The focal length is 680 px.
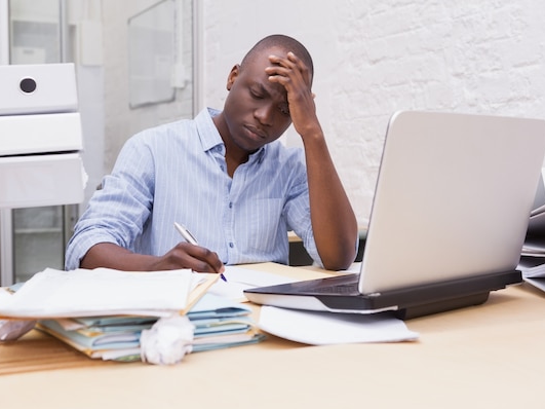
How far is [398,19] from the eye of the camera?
200 cm

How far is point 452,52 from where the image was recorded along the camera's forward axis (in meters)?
1.82

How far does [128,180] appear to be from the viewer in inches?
55.0

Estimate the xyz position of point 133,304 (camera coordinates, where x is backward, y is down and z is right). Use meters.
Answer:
(-0.69, 0.10, -0.14)

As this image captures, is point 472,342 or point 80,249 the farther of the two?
point 80,249

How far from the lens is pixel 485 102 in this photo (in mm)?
1724

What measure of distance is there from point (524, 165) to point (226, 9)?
223 cm

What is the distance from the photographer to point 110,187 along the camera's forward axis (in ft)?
4.45

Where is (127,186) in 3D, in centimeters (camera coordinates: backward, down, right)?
(-138, -4, -29)

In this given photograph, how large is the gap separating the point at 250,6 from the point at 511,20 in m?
1.39

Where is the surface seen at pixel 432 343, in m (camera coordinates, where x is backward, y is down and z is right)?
(-0.81, 0.16, 0.19)

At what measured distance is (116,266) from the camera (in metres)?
1.11

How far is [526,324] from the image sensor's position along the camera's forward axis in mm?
930

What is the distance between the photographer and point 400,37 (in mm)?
1994

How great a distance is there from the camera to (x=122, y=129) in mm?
2921

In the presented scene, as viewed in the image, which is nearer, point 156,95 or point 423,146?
point 423,146

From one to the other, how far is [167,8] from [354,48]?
4.02 feet

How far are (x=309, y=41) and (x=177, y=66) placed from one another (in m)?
0.90

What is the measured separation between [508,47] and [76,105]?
1171 millimetres

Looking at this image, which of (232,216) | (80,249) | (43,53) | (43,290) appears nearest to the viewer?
(43,290)

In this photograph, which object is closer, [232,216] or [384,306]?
[384,306]

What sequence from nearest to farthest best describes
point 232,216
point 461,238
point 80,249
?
point 461,238 < point 80,249 < point 232,216

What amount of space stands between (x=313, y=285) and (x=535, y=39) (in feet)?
3.16
